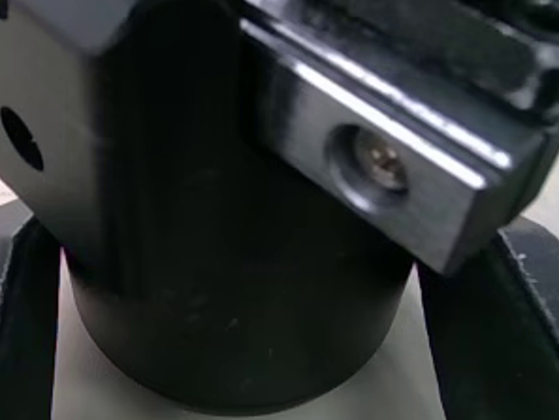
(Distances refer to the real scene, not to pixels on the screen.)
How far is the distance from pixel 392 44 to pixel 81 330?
62 millimetres

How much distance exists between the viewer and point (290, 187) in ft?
0.21

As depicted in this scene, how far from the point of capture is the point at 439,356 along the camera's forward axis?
8.2 cm

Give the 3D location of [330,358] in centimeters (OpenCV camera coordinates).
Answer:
(0.6, 1.7, 8.9)

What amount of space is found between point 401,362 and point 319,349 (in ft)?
0.07

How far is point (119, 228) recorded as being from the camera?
0.06m

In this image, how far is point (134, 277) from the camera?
2.56 inches

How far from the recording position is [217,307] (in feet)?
0.24

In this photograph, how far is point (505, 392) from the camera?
0.235ft

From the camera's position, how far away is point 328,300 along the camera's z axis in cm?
8.0

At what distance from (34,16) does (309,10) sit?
0.02 metres

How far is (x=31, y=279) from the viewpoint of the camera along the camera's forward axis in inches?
2.71

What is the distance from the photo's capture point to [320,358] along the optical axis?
8.7 cm

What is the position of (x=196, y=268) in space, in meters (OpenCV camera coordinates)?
(-0.008, 0.005, 0.068)

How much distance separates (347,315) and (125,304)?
0.080ft

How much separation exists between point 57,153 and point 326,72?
0.072ft

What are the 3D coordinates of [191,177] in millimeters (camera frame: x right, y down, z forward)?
(-7, -3, 58)
